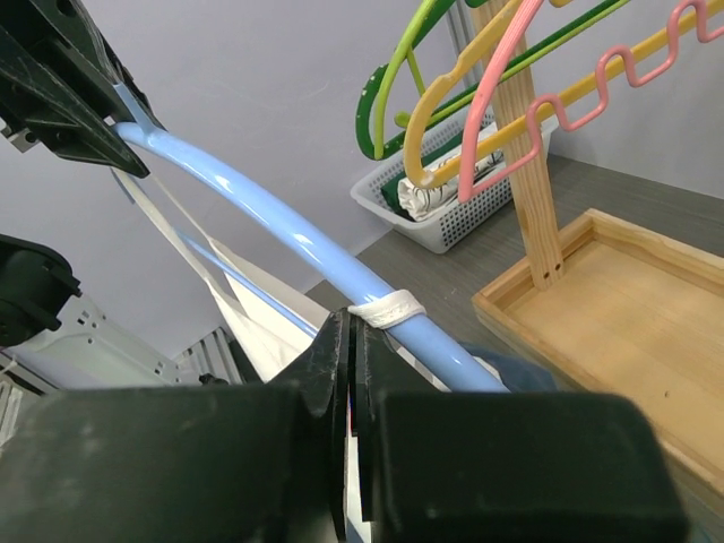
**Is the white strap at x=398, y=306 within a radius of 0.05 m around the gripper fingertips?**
Yes.

